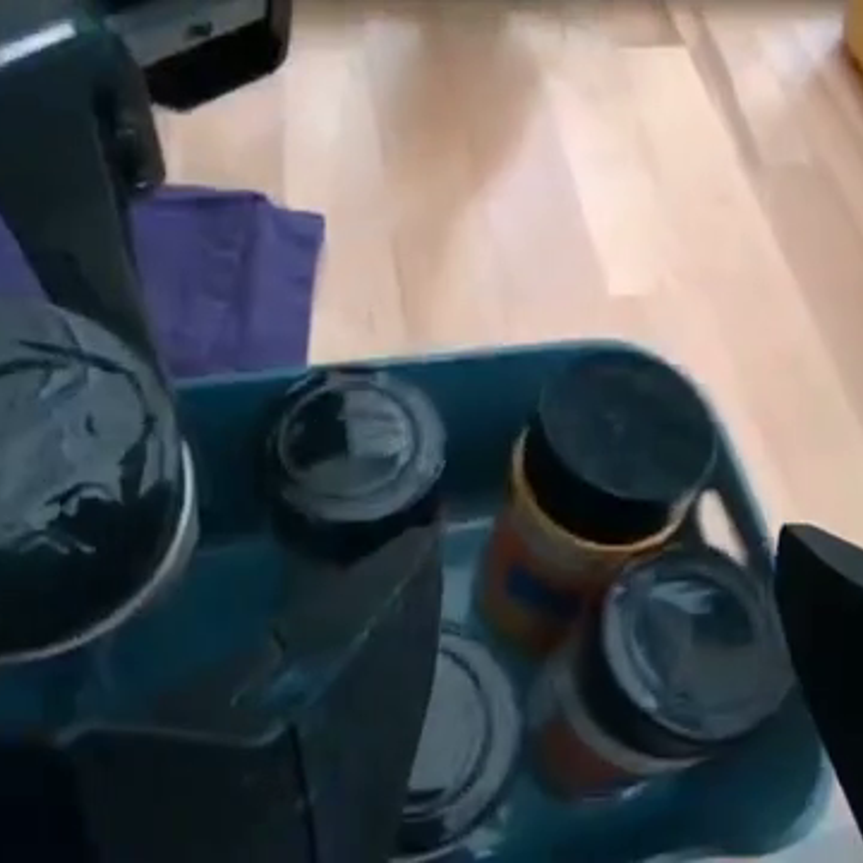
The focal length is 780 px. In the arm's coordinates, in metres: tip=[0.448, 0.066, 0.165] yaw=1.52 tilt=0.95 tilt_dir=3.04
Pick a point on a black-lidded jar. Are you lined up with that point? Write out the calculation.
Black-lidded jar: pixel (682, 660)
Going straight down, the gripper lands at: (545, 741)
Offset right in the picture ~ 0.024 m
Offset up in the picture ~ 0.006 m
Picture right, in the arm's axes = (cos(yaw), sin(yaw)) = (cos(1.52), sin(1.52)) = (0.051, 0.999)
Picture up, in the arm's axes = (-sin(yaw), cos(yaw)) = (-0.999, 0.051)
Move = offset right * picture right + offset up * picture up = 0.024 * (0.051, 0.999) + 0.006 * (-0.999, 0.051) = (-0.005, 0.024) m
New position = tip + move = (0.448, 0.066) + (-0.005, 0.024) = (0.443, 0.090) m
Distance to move = sqrt((-0.005)**2 + 0.024**2) = 0.025 m
Lined up (within 0.02 m)? 0.025 >= 0.02, so no
